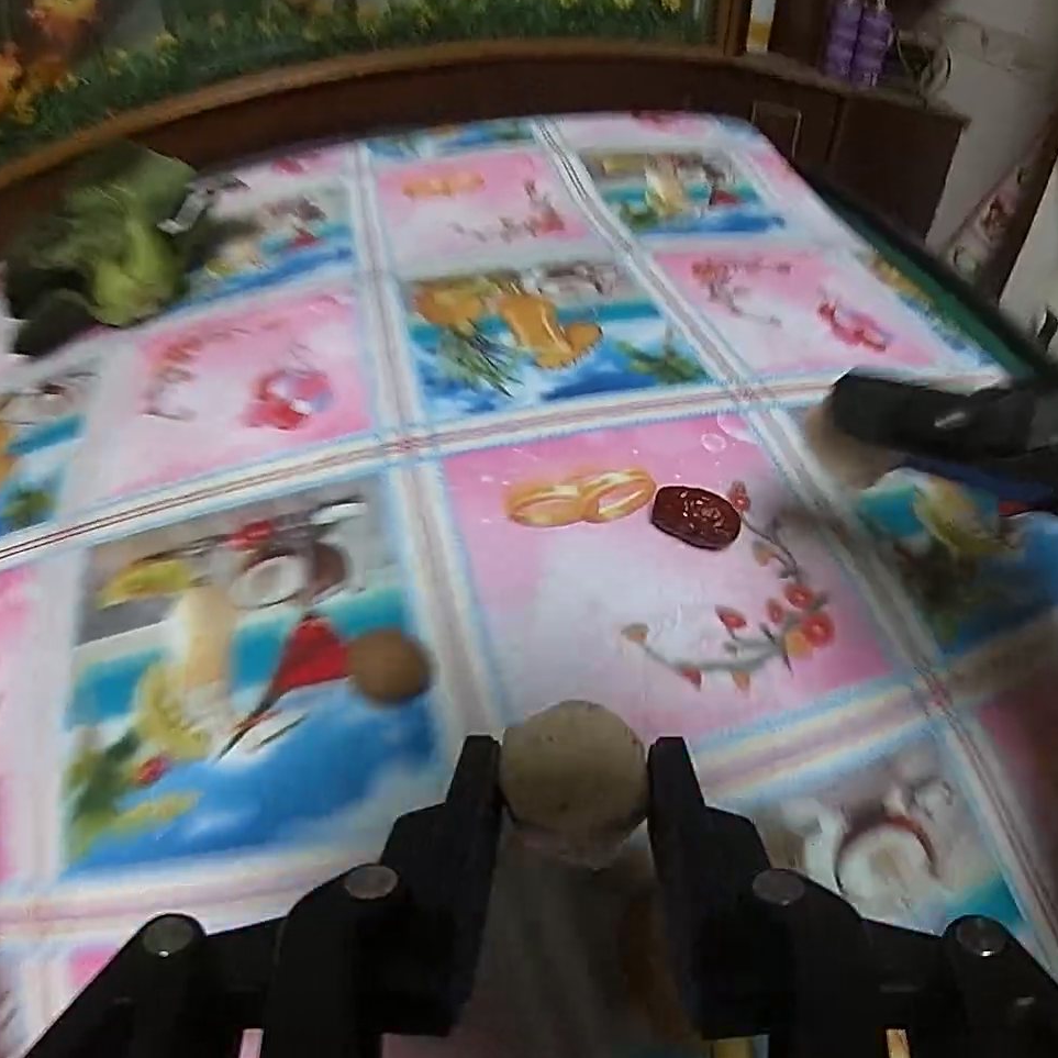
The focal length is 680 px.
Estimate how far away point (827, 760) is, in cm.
17.9
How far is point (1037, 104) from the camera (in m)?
0.87
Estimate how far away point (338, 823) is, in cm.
16.2
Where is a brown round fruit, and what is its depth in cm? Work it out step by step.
Position in the image: (390, 666)
Opposite edges: (350, 674), (428, 658)
Apparent size = √((428 - 350)² + (674 - 658)²) = 80 px
Physical size ≈ 2.2 cm
Distance from the camera = focal length × physical size / apparent size = 680 × 2.2 / 80 = 18.7 cm
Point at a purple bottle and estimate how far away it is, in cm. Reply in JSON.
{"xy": [866, 46], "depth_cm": 92.2}
